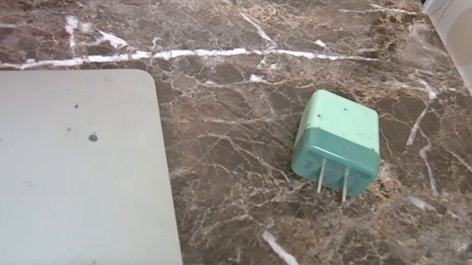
Judging by the image, how wide do you think the green adapter at (335,154) is?
Options: 4.4 cm | 3.1 cm
4.4 cm
Let me know the depth of the green adapter at (335,154).
Options: 18.2 cm | 26.9 cm
18.2 cm
